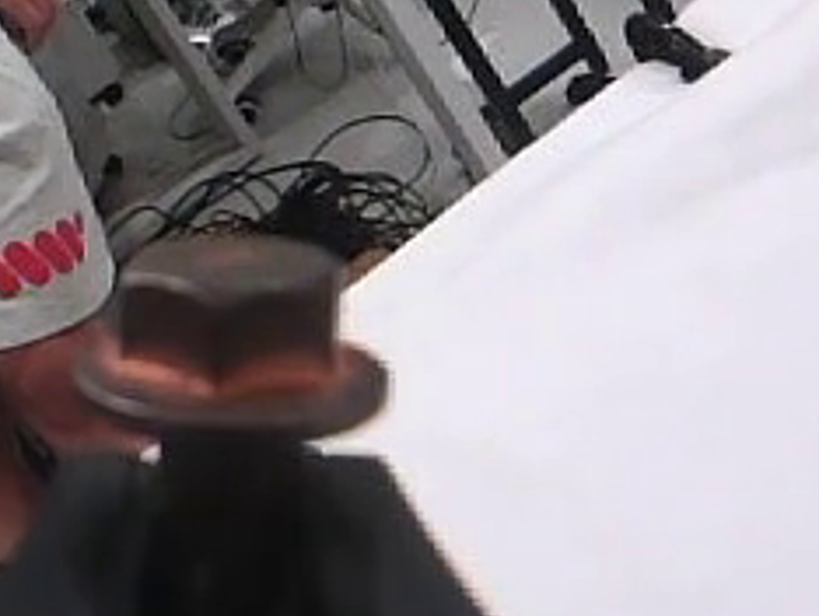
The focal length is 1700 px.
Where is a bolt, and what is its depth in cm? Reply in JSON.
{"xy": [215, 344], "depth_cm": 10.9}
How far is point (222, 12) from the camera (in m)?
3.244
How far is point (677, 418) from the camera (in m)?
0.566
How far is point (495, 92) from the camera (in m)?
2.203
